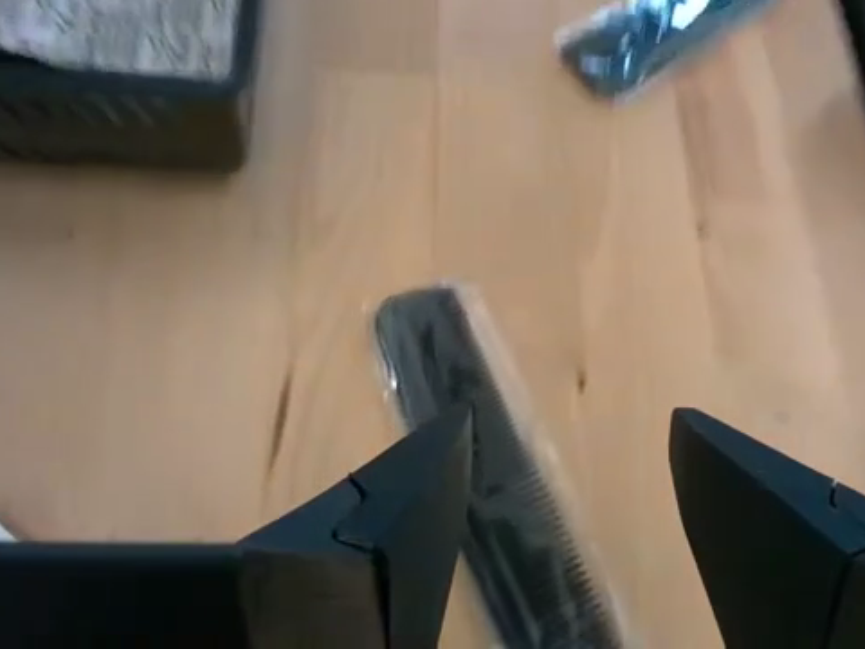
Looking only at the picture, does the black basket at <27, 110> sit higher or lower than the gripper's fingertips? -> higher
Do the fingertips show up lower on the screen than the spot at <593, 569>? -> no
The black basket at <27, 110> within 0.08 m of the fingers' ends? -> no
